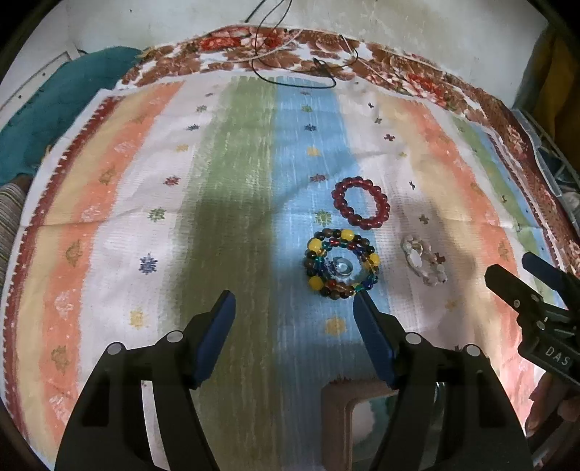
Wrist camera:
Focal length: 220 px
(1) Range to the point at (429, 151) in cm?
Solution: The depth is 35.1 centimeters.
(2) Who's closer to the camera, the point at (264, 187) or the point at (272, 285)?
Solution: The point at (272, 285) is closer.
(3) Is the point at (208, 393) farther from the camera than the point at (211, 168)? Write 1 for yes and 0 for no.
Solution: 0
(4) Checking: how far is the point at (356, 73) from my camera right now in cm?
Solution: Depth: 48.0 centimeters.
(5) Distance of the point at (136, 182) from the lens in cm?
Solution: Somewhere near 24.1 centimeters.
